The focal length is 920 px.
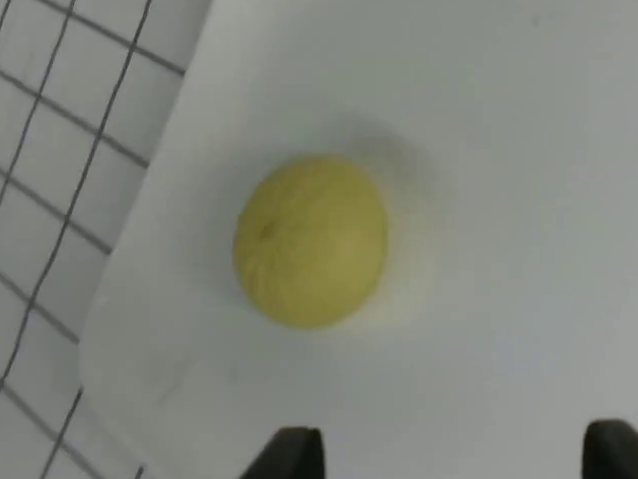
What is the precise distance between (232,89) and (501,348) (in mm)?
147

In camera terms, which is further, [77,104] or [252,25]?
[77,104]

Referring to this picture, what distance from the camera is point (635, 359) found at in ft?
0.840

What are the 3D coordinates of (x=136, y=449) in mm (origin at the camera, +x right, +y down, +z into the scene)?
(-70, 81, 364)

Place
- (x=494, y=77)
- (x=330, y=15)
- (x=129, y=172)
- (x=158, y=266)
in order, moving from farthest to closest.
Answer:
(x=129, y=172) → (x=158, y=266) → (x=330, y=15) → (x=494, y=77)

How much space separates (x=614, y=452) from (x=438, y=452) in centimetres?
19.6

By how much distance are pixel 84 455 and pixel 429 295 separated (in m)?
0.179

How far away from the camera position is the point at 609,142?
10.53 inches

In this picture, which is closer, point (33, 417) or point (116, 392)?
point (116, 392)

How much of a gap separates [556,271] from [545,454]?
0.055 m

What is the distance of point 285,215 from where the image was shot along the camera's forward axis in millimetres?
304

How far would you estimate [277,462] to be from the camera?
0.343 feet

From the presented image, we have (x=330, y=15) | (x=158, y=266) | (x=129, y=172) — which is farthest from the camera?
(x=129, y=172)

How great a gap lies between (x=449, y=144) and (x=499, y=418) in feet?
0.296

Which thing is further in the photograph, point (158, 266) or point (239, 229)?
point (158, 266)

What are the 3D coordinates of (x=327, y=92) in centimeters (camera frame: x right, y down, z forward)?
(0.3, -5.3, 33.4)

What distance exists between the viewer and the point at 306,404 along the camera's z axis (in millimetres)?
324

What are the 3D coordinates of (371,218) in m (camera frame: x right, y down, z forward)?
(0.017, -0.007, 0.303)

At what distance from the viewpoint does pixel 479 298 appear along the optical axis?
0.288 m

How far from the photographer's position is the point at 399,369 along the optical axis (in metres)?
0.303

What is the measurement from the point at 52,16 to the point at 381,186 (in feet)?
0.702

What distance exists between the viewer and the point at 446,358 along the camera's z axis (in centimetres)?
29.3

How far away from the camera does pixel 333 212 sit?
0.985ft
